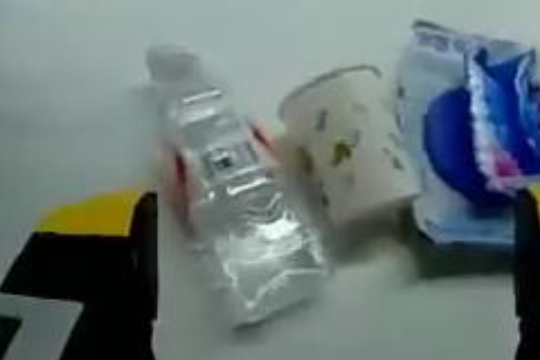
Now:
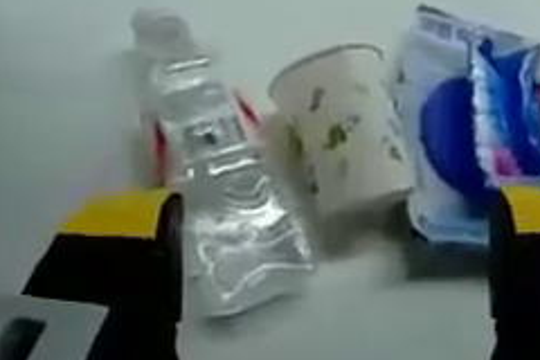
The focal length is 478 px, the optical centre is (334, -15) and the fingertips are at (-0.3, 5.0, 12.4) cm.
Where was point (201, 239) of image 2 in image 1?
[225, 256]
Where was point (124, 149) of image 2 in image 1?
[147, 178]
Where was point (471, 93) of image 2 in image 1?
[469, 102]
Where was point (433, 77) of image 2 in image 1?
[432, 89]
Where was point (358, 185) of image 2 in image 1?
[364, 195]
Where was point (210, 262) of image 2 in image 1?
[234, 275]
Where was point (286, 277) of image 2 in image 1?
[303, 284]
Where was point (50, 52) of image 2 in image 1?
[71, 95]
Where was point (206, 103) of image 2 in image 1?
[220, 131]
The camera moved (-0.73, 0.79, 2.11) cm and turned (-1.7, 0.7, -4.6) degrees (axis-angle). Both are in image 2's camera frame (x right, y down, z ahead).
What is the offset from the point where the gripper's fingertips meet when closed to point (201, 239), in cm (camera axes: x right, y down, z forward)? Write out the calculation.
Same point in image 1: (225, 256)
Lens distortion: too large to triangulate
Depth by eye ≈ 20.0 cm
Right of the camera ≈ -6.4 cm
Down from the camera ≈ 12.2 cm
Offset = (right, down, depth) - fingertips = (-6.4, 12.2, 20.0) - (-0.3, 5.0, 12.4) = (-6.1, 7.2, 7.6) cm
Is that point where the fingertips would close? no
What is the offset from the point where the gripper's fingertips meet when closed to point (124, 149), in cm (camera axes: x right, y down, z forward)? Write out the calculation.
Same point in image 1: (147, 178)
Lens distortion: too large to triangulate
Depth by eye ≈ 23.5 cm
Right of the camera ≈ -11.6 cm
Down from the camera ≈ 9.1 cm
Offset = (right, down, depth) - fingertips = (-11.6, 9.1, 23.5) - (-0.3, 5.0, 12.4) = (-11.3, 4.1, 11.1) cm
Is that point where the fingertips would close? no
